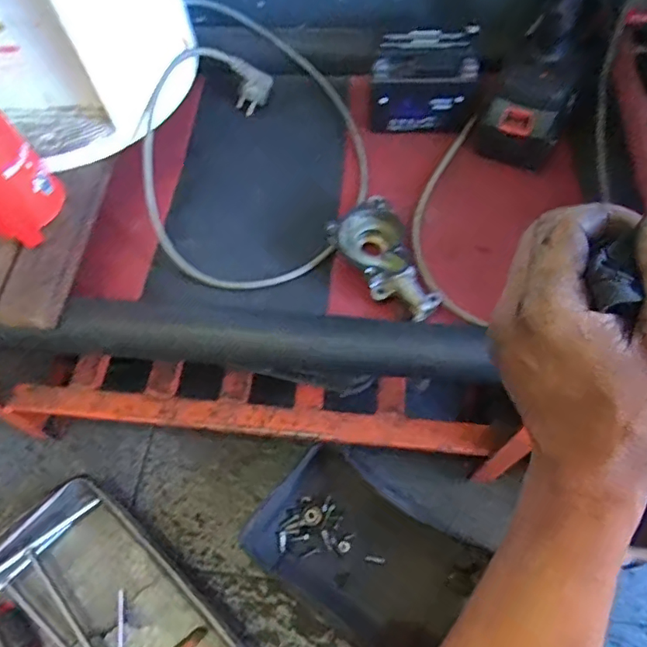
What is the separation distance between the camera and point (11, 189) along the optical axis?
42.7cm

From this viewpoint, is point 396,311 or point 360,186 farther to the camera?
point 360,186

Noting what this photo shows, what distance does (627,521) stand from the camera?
0.224 metres

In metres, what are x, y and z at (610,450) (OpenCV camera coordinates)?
(0.120, 0.053, 0.219)

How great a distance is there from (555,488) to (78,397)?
599 mm

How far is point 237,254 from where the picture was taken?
1.869 feet

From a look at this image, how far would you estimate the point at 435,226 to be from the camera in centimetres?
53.2

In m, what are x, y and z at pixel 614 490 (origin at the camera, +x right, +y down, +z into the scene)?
(0.124, 0.071, 0.223)

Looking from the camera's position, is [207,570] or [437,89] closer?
[437,89]

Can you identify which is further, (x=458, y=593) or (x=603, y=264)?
(x=458, y=593)

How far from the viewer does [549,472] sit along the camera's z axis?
23.5 centimetres

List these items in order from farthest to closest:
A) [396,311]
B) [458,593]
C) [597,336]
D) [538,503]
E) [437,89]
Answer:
[458,593]
[437,89]
[396,311]
[538,503]
[597,336]

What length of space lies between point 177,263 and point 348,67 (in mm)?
348

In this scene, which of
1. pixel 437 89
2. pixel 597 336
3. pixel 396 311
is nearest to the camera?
pixel 597 336

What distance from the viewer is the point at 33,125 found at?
505mm

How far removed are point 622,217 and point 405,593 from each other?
577 millimetres

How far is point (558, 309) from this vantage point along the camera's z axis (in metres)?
0.214

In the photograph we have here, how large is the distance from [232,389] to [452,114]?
413mm

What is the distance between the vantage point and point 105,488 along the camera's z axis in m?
0.746

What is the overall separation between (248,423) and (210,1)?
1.665 ft

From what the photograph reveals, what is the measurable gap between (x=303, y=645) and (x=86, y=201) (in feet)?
1.866

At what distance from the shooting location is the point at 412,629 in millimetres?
636

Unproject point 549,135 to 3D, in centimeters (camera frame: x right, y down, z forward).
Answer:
(22.6, -18.8, 52.3)
